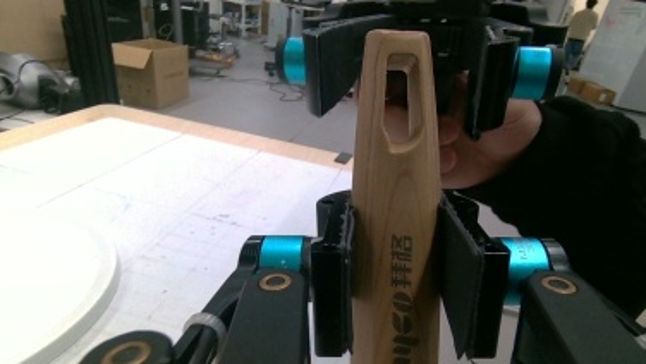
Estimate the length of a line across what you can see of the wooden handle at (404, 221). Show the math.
True size ≈ 1.8 cm
Edge pixels: (357, 221), (435, 222)
Size in the image = √((435 - 357)² + (222 - 221)²) = 78 px
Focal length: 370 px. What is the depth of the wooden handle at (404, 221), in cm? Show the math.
Depth = focal length × true size / size in the image = 370 × 1.8 / 78 = 8.5 cm
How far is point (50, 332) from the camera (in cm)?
23.9
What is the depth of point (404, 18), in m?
0.177
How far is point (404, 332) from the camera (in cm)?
8.4
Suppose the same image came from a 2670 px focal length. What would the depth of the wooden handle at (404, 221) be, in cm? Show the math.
Depth = focal length × true size / size in the image = 2670 × 1.8 / 78 = 61.6 cm
